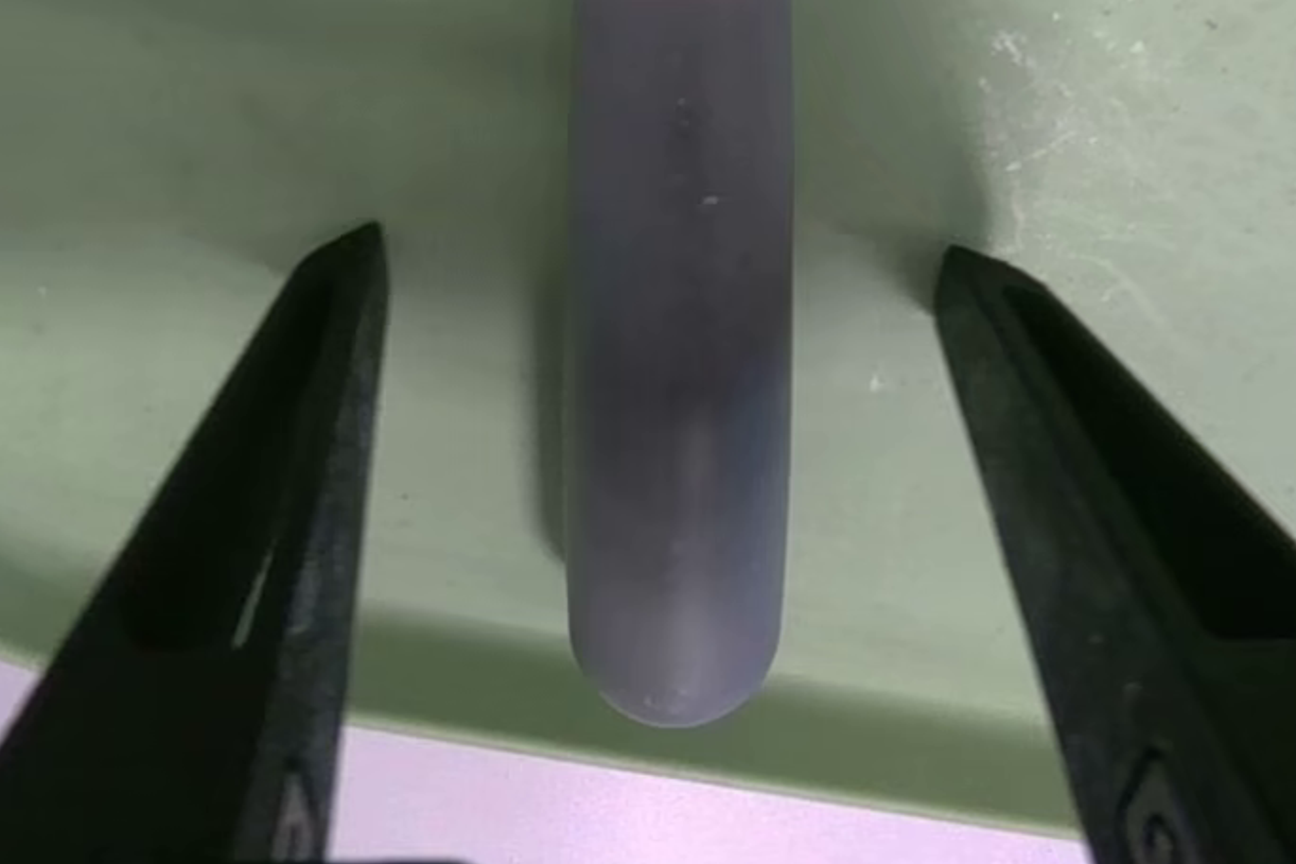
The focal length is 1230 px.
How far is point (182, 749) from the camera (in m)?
0.07
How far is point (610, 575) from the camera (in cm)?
12.5
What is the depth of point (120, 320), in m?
0.12
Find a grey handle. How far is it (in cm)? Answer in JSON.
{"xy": [682, 246], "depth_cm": 10.5}
